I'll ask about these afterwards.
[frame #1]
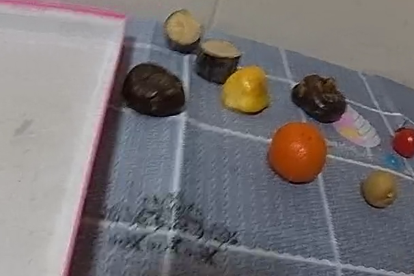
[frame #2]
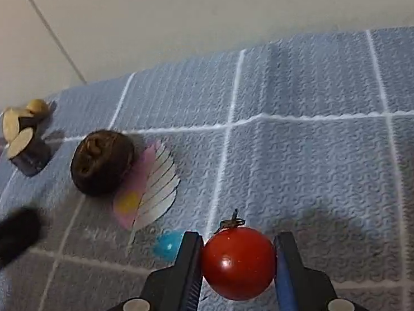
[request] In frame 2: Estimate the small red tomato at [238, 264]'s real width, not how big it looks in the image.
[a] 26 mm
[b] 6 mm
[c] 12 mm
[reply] a
